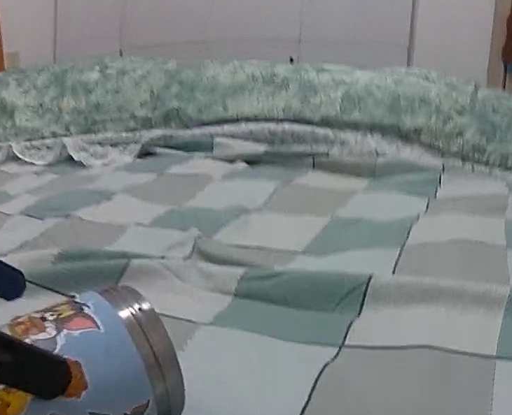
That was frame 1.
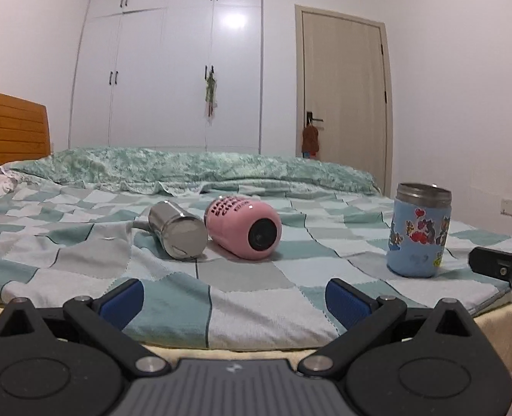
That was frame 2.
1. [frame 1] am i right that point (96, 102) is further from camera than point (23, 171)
Yes
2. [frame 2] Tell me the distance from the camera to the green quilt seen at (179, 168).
About 1159 mm from the camera.
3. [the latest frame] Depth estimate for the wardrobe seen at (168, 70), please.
About 2121 mm from the camera.
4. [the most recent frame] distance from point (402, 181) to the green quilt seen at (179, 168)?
Around 1941 mm.
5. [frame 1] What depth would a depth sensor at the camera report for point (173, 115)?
Point (173, 115) sits about 957 mm away.
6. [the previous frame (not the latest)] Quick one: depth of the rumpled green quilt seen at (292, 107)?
Maybe 879 mm.
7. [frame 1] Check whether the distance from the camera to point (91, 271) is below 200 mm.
No
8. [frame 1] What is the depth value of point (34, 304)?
The camera is 392 mm from point (34, 304).
